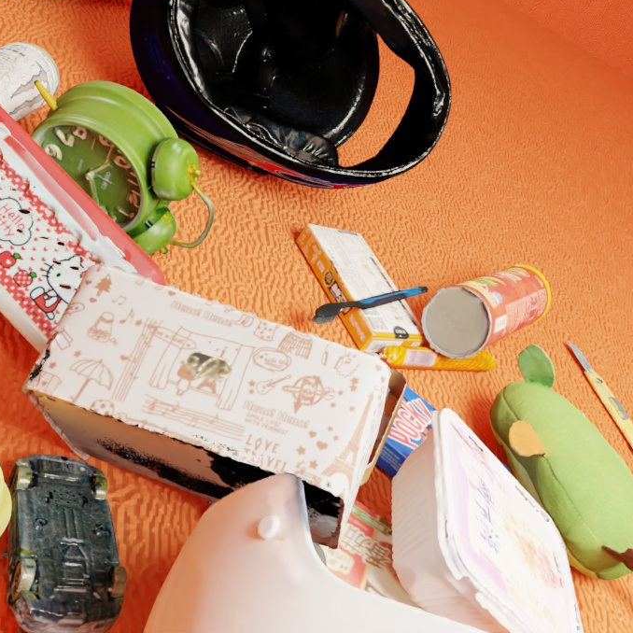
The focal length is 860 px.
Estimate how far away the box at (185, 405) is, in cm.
53.9
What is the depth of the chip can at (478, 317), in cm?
88.2
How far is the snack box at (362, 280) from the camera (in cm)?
83.6
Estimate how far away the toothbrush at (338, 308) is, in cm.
79.3
